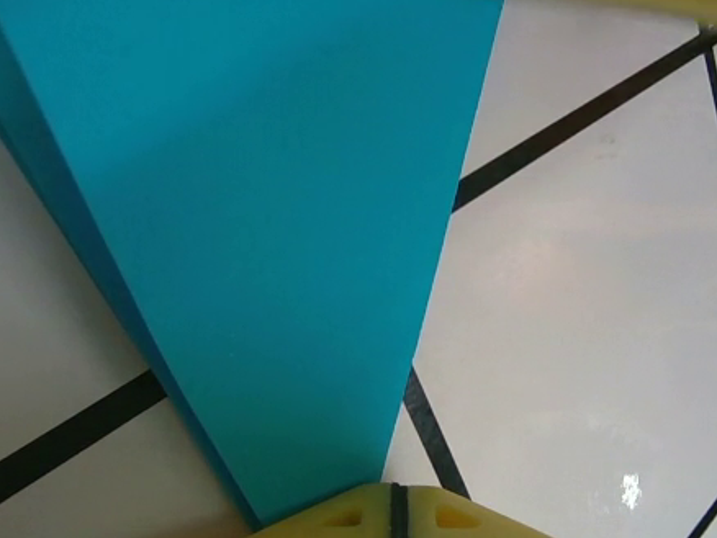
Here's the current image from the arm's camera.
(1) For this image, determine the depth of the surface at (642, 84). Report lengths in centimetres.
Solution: 12.5 centimetres
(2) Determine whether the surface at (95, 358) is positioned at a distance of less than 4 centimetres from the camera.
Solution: no
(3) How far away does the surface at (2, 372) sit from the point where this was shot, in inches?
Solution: 2.7 inches
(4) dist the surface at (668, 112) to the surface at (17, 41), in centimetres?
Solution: 11.8 centimetres
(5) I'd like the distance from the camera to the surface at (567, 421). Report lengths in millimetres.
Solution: 118 millimetres
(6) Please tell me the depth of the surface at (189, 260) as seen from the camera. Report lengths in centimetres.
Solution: 7.6 centimetres
